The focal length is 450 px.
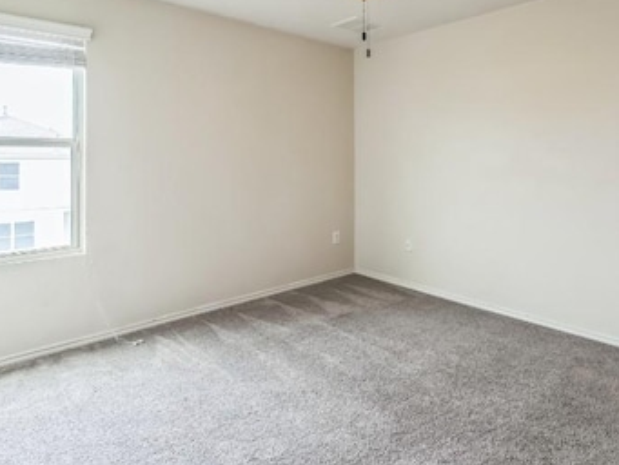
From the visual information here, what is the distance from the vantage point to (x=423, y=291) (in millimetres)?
4078

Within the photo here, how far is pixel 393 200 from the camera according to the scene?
14.1ft

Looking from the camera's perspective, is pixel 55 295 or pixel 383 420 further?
pixel 55 295

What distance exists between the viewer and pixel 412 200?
13.4 feet

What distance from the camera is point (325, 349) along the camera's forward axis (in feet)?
10.1

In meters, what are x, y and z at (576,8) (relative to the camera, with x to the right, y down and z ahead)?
(1.82, -1.53, 2.61)

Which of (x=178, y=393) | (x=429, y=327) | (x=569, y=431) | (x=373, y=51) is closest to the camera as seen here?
(x=569, y=431)

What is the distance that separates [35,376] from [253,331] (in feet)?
3.99

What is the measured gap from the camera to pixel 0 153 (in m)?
3.12

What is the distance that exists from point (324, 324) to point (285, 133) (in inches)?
68.6

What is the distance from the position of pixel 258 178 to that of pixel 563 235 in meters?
2.53

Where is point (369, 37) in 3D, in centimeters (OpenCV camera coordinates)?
(59, -186, 404)

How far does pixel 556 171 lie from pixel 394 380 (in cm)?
180

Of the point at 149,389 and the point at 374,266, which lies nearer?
the point at 149,389

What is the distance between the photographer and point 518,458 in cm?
187

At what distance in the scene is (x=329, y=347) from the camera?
310 centimetres

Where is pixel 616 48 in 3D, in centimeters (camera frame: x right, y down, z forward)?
(199, -118, 246)

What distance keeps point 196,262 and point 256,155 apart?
997 mm

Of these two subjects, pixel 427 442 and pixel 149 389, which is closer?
pixel 427 442

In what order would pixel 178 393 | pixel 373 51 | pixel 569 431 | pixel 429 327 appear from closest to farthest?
pixel 569 431
pixel 178 393
pixel 429 327
pixel 373 51

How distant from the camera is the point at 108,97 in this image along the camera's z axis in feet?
10.9

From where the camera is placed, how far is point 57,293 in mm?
3356

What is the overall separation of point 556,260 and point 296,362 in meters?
1.91
